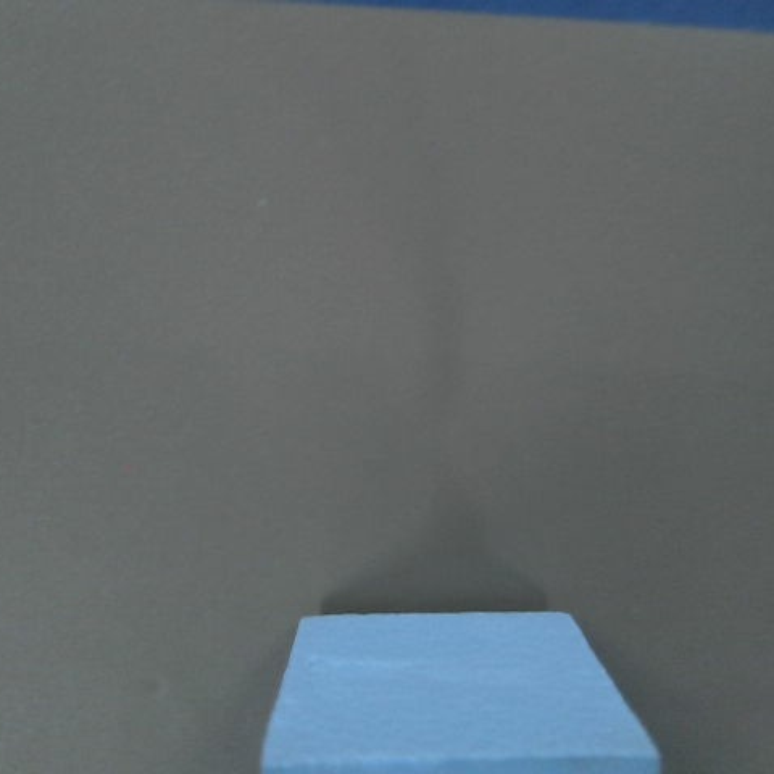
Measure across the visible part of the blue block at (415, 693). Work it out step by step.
True size ≈ 5.7 cm
Edges: (281, 693), (618, 693)
Size in the image = 618 - 281 = 337 px
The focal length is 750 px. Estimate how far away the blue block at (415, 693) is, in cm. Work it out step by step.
Depth = focal length × true size / size in the image = 750 × 5.7 / 337 = 12.7 cm
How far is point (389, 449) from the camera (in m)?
0.185
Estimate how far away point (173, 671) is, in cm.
18.2
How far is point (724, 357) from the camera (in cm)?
19.0
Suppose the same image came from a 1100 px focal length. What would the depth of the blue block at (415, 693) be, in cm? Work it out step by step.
Depth = focal length × true size / size in the image = 1100 × 5.7 / 337 = 18.6 cm
